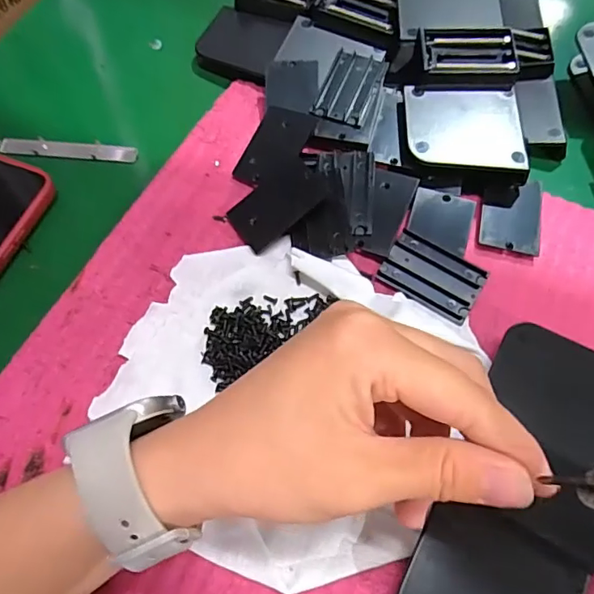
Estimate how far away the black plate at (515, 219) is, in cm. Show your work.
Edges: (530, 181), (530, 256)
True size ≈ 4.6 cm
Apparent size = 256 - 181 = 75 px
Focal length ≈ 510 px
Depth = focal length * true size / apparent size = 510 * 4.6 / 75 = 31.3 cm
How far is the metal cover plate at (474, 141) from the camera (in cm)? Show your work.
Edges: (406, 137), (523, 137)
True size ≈ 7.3 cm
Apparent size = 523 - 406 = 117 px
Depth = focal length * true size / apparent size = 510 * 7.3 / 117 = 31.8 cm
